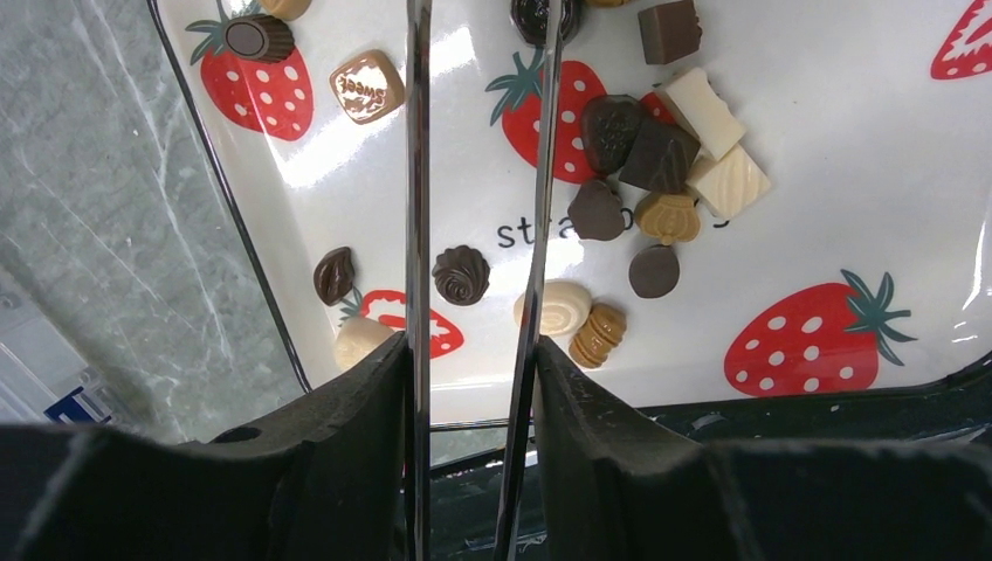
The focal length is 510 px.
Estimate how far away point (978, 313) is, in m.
0.230
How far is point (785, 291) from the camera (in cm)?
24.0
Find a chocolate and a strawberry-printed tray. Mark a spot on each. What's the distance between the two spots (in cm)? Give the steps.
Chocolate: pixel (460, 271), depth ≈ 24.1 cm
Strawberry-printed tray: pixel (832, 297), depth ≈ 23.9 cm
Gap in the image plane ≈ 17.8 cm
Depth gap = 24.1 - 23.9 = 0.2 cm
Straight-line distance = sqrt(gap in the image plane^2 + depth gap^2) = sqrt(17.8^2 + 0.2^2) = 17.8 cm
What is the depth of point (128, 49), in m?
0.230
